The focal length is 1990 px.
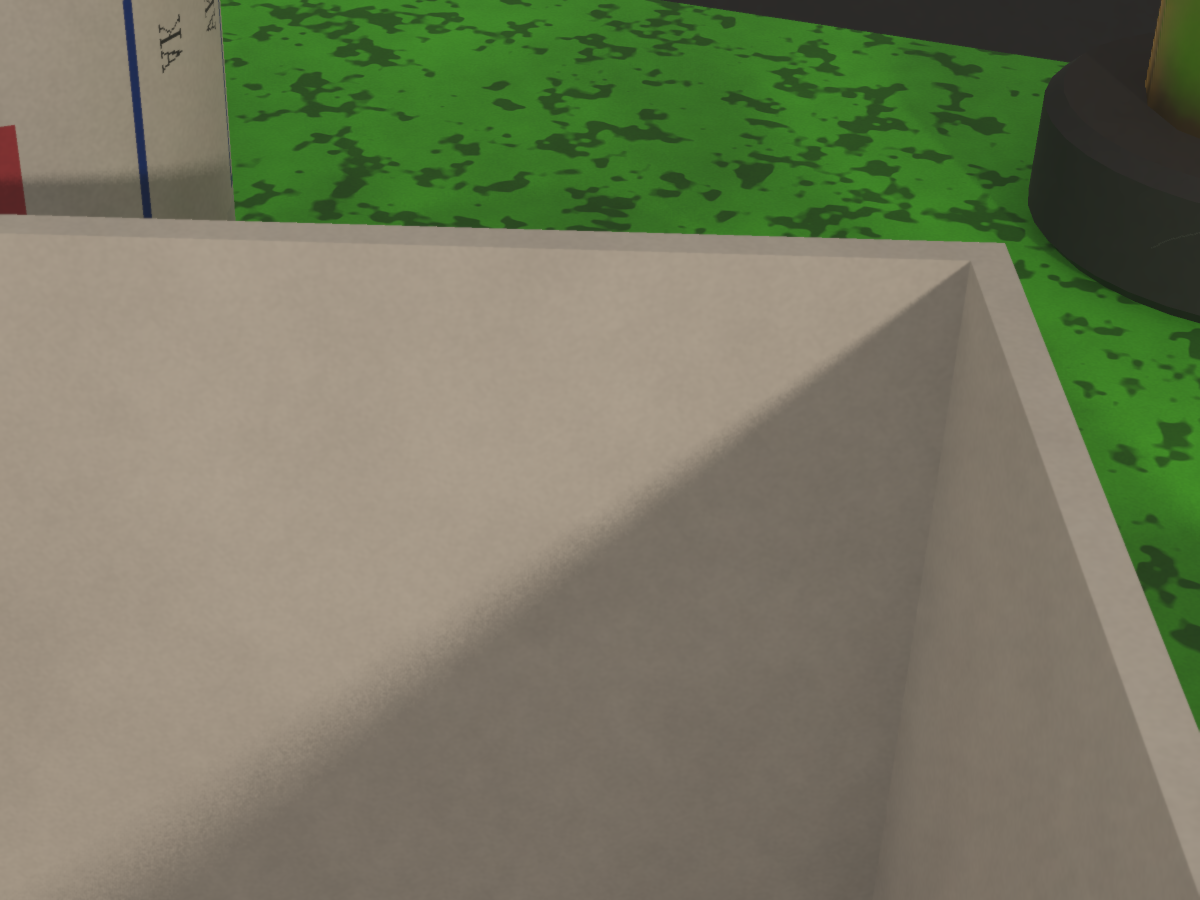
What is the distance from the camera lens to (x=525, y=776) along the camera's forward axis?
0.262m

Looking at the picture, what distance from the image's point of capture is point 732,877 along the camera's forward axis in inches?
10.73

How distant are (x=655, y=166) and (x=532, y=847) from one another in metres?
0.288

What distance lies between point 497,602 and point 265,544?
2.9 centimetres

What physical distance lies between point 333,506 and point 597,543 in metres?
0.032

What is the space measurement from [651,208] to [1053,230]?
0.100 metres

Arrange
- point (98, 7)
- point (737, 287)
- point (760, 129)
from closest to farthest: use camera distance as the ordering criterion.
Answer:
point (737, 287) → point (98, 7) → point (760, 129)

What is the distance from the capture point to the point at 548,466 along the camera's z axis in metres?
0.236

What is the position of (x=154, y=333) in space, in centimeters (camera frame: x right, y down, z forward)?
(-5.1, -1.3, 22.6)

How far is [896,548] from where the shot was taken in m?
0.243

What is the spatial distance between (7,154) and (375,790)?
96 mm

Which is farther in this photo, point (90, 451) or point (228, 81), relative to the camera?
point (228, 81)

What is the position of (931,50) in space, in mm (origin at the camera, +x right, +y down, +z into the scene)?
(101, -121, 603)

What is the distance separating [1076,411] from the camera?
428mm

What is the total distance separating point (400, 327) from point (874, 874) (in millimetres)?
105

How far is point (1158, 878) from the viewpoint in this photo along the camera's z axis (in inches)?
5.87

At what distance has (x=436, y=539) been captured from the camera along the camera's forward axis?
9.50 inches

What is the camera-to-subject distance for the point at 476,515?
240mm

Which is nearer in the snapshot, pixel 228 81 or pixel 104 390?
pixel 104 390

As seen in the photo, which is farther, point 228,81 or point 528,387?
point 228,81

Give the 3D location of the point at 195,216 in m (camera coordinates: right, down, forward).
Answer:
(-0.058, -0.033, 0.284)

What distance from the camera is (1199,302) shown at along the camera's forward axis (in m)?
0.456

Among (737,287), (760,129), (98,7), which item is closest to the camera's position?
(737,287)
